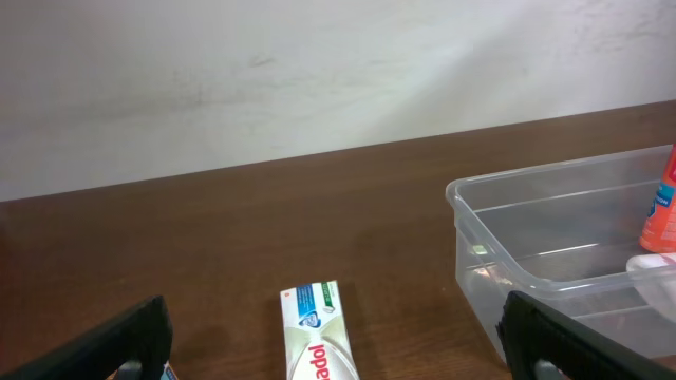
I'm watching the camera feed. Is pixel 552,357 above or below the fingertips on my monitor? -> Pixel 552,357 appears below the fingertips in the image.
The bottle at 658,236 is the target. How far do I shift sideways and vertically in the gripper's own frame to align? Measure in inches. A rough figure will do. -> Move 12 inches to the right and 4 inches down.
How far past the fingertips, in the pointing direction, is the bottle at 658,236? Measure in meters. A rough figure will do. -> 0.19 meters in the pointing direction.
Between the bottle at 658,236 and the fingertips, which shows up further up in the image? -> The bottle at 658,236 is further up in the image.
